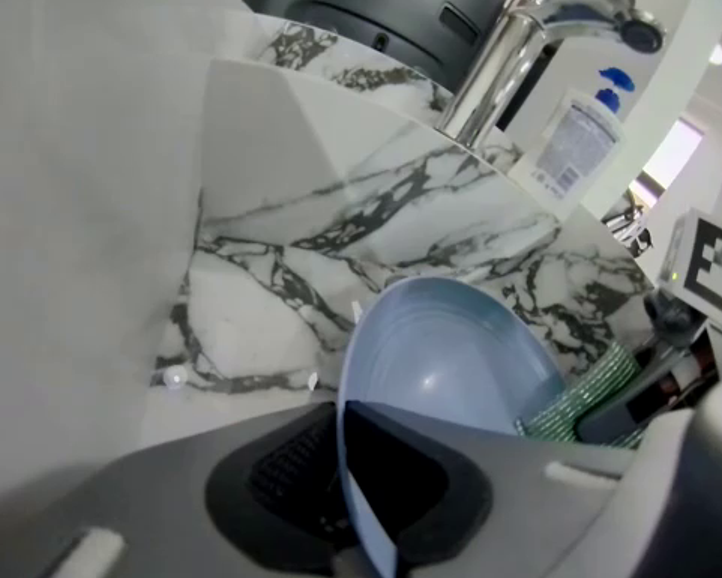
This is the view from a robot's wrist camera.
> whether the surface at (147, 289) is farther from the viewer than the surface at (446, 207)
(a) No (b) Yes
a
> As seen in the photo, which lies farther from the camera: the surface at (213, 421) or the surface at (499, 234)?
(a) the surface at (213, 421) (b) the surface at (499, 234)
b
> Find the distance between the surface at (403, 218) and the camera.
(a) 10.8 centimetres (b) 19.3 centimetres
b
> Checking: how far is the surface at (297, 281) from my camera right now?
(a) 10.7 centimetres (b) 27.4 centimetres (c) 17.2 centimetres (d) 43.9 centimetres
c
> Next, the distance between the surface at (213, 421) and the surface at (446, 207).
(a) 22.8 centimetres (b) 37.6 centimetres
a
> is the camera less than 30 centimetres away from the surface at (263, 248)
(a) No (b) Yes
b
